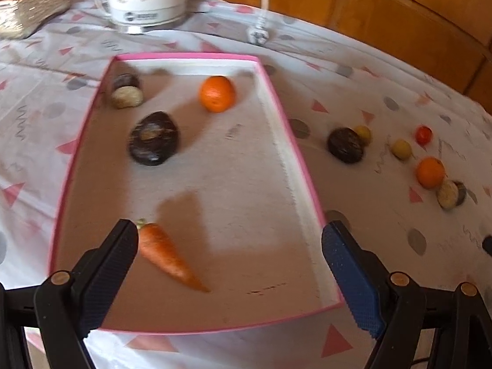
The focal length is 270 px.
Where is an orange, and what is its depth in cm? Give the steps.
Position in the image: (217, 93)
Edges: (198, 94), (236, 94)
Size in pixels = 236 - 198 = 38 px
Actual size ≈ 3.9 cm
Depth = focal length × actual size / size in pixels = 270 × 3.9 / 38 = 27.7 cm
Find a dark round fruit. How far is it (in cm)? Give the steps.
Position in the image: (155, 138)
Edges: (131, 157), (174, 123)
Size in pixels = √((174 - 131)² + (157 - 123)²) = 55 px
Actual size ≈ 4.7 cm
Depth = focal length × actual size / size in pixels = 270 × 4.7 / 55 = 23.1 cm
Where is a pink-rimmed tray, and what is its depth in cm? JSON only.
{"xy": [253, 165], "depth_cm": 24.7}
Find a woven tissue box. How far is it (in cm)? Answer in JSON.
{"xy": [30, 6], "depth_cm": 37.7}
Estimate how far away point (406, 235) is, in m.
0.219
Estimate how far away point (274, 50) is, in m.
0.388
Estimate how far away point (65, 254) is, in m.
0.153
